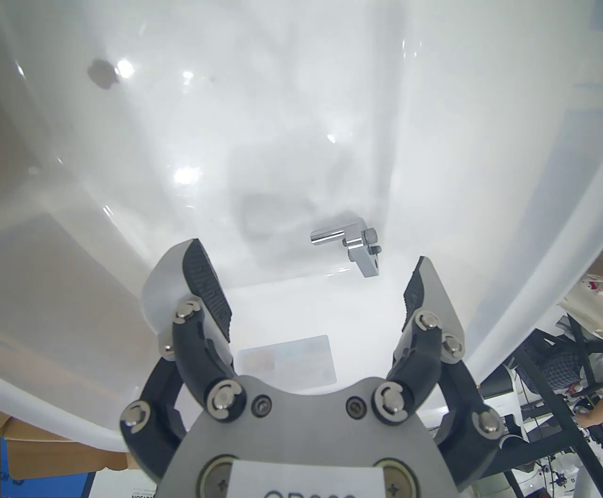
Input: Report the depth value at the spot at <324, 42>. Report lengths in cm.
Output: Roughly 9.2 centimetres from the viewpoint.
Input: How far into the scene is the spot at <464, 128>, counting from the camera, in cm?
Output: It's about 12.0 centimetres away.
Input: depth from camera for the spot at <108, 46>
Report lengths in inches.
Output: The depth is 3.3 inches.
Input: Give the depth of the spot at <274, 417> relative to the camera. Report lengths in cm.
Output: I'd estimate 5.8 centimetres.
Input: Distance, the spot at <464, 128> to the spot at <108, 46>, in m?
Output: approx 0.174 metres
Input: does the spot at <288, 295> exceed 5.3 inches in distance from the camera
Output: Yes
